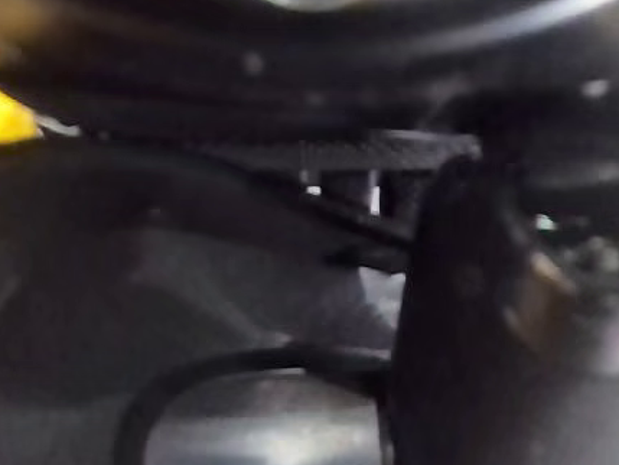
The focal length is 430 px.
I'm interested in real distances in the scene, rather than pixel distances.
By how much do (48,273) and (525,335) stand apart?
0.247 feet

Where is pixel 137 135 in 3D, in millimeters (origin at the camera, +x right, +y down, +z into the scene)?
(-25, -14, 64)

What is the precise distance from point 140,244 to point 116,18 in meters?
0.041

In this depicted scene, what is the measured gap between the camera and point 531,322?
0.144 ft

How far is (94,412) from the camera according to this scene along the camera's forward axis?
0.267 feet

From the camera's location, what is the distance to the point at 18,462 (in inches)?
2.99

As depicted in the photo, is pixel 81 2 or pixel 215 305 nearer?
pixel 81 2

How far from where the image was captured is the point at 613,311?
0.040 metres

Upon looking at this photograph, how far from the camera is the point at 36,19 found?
50 millimetres

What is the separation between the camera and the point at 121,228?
7.7 centimetres

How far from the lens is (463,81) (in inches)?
1.95

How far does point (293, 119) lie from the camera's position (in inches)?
2.18

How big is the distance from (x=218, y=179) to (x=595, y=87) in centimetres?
5.4

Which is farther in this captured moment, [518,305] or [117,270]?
[117,270]

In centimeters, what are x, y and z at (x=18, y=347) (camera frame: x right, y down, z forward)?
(-5.2, 2.0, 7.6)

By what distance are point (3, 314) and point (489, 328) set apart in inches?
3.08

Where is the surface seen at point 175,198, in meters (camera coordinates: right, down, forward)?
(-0.023, -0.006, 0.075)

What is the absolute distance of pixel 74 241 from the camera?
0.076 metres

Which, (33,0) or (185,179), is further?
(185,179)

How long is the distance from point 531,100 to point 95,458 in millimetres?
94
